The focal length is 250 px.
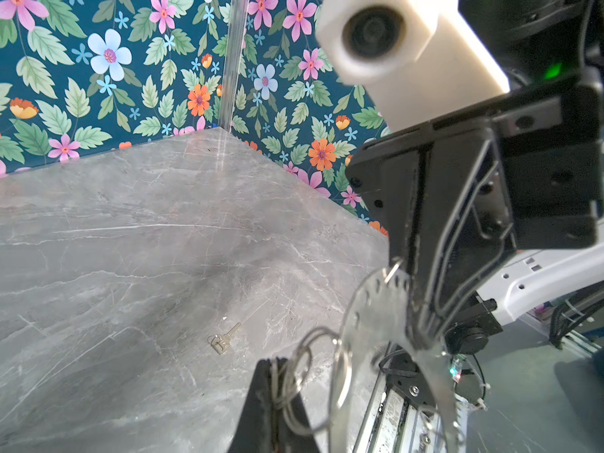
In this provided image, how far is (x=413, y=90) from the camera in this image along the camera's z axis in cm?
12.5

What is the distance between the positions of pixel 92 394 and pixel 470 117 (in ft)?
1.338

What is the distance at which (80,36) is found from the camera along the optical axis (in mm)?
442

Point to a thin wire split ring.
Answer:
[301,359]

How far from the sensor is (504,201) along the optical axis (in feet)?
0.396

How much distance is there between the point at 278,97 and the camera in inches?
29.62

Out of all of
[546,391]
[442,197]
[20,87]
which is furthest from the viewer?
[546,391]

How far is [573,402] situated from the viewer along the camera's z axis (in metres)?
0.490

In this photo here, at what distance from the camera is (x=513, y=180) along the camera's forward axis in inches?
4.94

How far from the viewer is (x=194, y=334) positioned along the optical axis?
13.51 inches

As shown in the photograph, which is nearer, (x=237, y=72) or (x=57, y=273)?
(x=57, y=273)

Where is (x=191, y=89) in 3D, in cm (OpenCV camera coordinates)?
(-32.0, -37.0, 70.2)

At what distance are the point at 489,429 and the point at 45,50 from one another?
931 mm

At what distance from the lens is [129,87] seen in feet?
1.825

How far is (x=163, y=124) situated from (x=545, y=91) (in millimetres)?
777

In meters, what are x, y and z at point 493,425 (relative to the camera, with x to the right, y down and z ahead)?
(0.282, 0.276, 0.407)

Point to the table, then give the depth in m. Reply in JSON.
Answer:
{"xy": [85, 274], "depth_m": 0.344}

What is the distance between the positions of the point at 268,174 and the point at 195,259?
1.140ft

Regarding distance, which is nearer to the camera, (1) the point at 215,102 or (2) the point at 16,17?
(2) the point at 16,17
